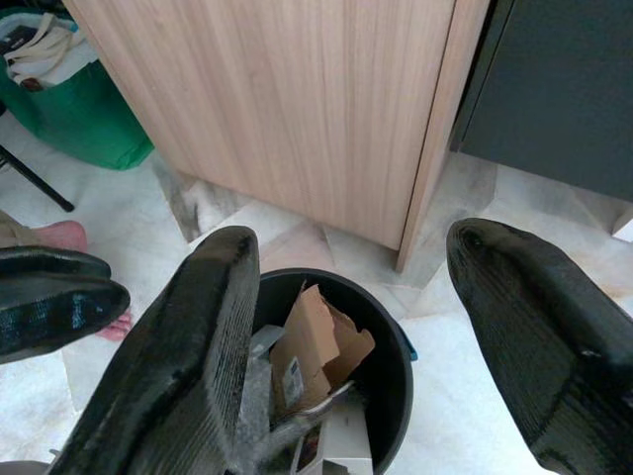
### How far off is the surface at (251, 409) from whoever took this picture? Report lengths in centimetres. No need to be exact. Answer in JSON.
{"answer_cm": 50}

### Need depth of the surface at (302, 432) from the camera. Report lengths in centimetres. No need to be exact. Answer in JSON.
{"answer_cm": 49}

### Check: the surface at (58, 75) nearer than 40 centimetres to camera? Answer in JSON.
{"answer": false}

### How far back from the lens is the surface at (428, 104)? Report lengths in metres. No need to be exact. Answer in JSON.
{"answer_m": 0.47}

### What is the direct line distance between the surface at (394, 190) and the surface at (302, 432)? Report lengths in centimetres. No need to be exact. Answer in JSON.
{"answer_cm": 36}

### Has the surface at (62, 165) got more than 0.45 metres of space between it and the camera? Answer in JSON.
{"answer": true}

